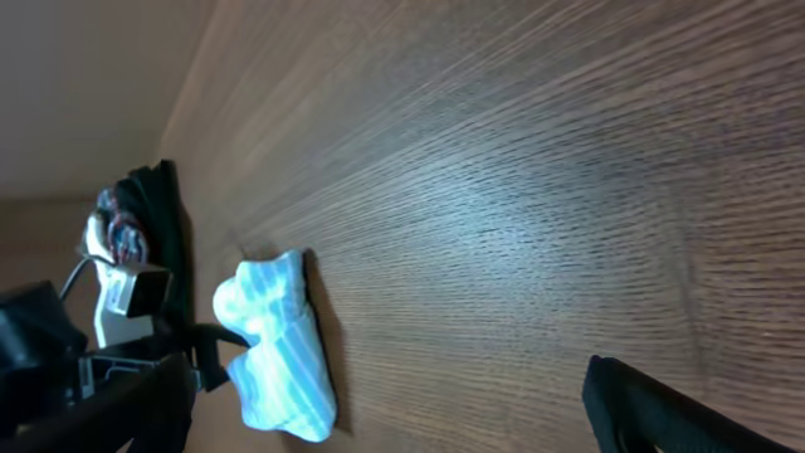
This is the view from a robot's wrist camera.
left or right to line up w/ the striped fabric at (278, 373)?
I'd say left.
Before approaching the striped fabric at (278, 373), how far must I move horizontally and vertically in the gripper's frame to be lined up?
The gripper should go 0.081 meters left and 0.132 meters down.
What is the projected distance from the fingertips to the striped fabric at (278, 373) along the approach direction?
The striped fabric at (278, 373) is 0.135 meters ahead.
